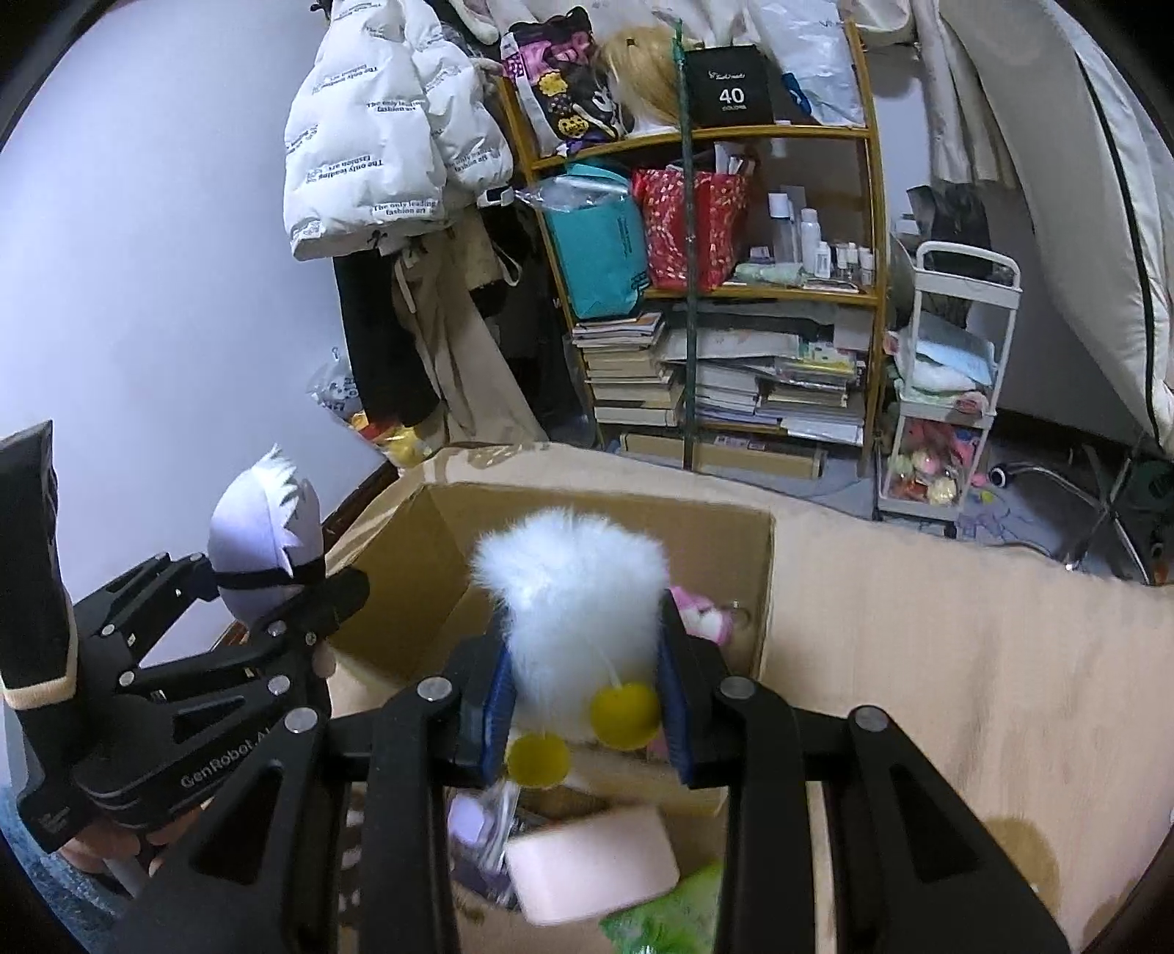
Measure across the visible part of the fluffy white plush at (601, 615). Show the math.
Physical size ≈ 3.7 cm
Endpoints: (506, 642), (662, 599)
Size in the image = sqrt((662 - 506)^2 + (642 - 599)^2) = 162 px
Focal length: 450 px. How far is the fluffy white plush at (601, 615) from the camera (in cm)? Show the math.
Depth = focal length * physical size / size in the image = 450 * 3.7 / 162 = 10.3 cm
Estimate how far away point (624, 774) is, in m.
0.159
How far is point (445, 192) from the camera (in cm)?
70.5
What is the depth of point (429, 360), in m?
1.009
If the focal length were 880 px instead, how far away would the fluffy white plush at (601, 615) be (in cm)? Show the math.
Depth = focal length * physical size / size in the image = 880 * 3.7 / 162 = 20.1 cm
